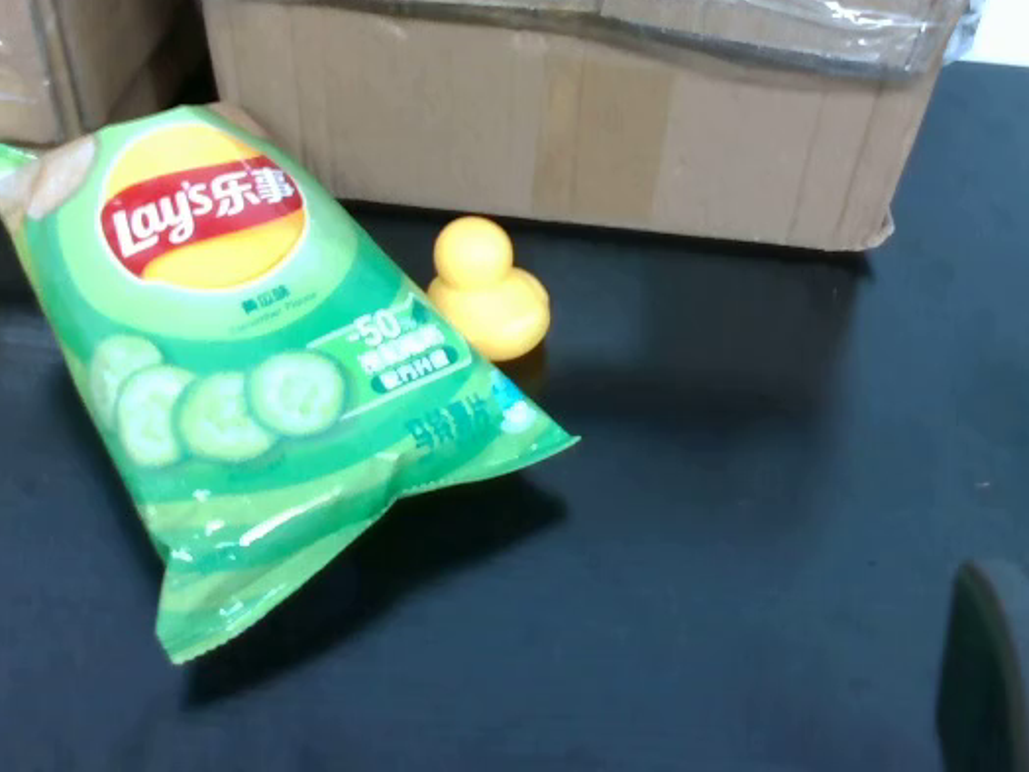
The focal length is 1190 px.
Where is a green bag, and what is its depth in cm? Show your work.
Pixel: (275, 387)
Edge pixels: (130, 122), (363, 532)
Span in the image = sqrt((363 - 130)^2 + (532 - 122)^2) = 472 px
Actual span ≈ 15.8 cm
Depth = focal length * actual span / span in the image = 1190 * 15.8 / 472 = 39.8 cm
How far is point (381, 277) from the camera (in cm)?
39.8
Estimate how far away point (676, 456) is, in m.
0.421
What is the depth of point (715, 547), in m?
0.393
